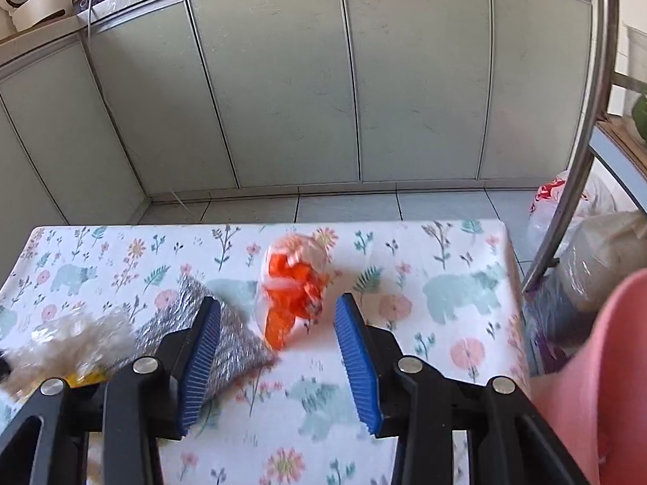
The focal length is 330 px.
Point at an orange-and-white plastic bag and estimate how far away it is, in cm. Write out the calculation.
Pixel: (292, 280)
Edges: (258, 285), (321, 300)
Size in the image = √((321 − 258)² + (300 − 285)²) = 65 px
Physical size ≈ 3.7 cm
Distance = focal length × physical size ÷ size in the image = 330 × 3.7 ÷ 65 = 18.8 cm
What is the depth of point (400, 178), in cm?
96.6
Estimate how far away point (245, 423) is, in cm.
16.5
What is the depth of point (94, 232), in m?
0.313
